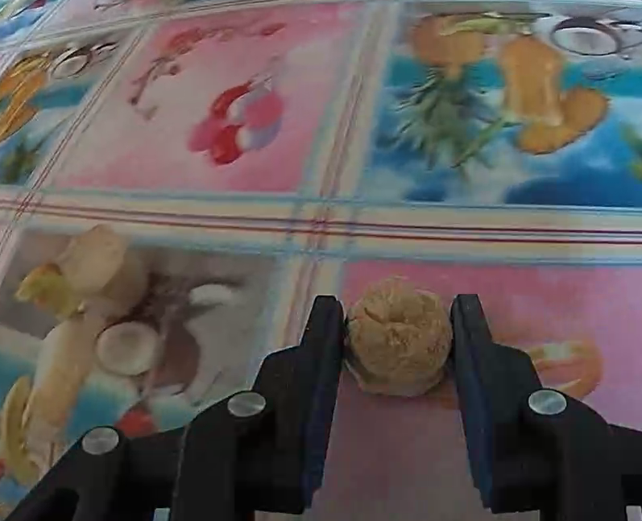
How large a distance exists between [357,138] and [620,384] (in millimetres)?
117

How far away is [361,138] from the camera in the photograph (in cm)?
16.9

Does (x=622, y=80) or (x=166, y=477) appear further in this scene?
(x=622, y=80)

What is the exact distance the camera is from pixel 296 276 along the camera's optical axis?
14.6cm

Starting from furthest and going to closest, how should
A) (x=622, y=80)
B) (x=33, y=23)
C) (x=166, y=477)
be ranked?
(x=33, y=23)
(x=622, y=80)
(x=166, y=477)

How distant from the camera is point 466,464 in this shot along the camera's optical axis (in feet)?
0.35

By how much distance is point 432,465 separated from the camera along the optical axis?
11.0cm

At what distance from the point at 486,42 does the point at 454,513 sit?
17.6 cm

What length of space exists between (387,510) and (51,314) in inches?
5.09

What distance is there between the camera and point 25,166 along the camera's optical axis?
0.21 meters

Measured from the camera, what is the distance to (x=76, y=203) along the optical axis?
0.616 feet

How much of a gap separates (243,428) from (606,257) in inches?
4.24

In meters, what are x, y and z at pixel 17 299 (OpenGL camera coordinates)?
(-0.120, -0.020, -0.169)

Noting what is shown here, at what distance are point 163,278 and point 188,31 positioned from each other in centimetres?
15.5

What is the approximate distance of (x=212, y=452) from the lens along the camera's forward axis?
73 mm

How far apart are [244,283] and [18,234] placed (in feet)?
0.38

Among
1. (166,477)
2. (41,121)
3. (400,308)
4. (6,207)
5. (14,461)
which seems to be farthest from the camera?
(41,121)

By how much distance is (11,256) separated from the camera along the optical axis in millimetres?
181

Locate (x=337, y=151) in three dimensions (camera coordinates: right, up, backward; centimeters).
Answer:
(0.6, 3.7, -16.8)

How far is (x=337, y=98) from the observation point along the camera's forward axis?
0.18 metres

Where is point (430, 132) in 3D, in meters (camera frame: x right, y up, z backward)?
(0.037, 0.044, -0.164)

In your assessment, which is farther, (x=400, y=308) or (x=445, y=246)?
(x=445, y=246)

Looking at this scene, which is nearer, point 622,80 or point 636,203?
point 636,203
